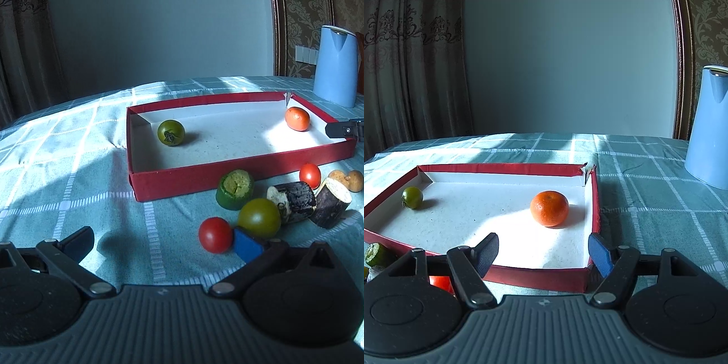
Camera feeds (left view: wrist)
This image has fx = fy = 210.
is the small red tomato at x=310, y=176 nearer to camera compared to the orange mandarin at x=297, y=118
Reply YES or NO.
YES.
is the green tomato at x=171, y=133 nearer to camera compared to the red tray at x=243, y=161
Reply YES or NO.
NO.
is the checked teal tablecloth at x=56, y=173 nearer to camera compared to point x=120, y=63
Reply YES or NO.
YES.
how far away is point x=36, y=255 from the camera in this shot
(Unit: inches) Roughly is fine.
3 inches.
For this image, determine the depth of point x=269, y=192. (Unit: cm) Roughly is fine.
17 centimeters.
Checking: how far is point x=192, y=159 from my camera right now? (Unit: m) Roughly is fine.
0.24 meters.
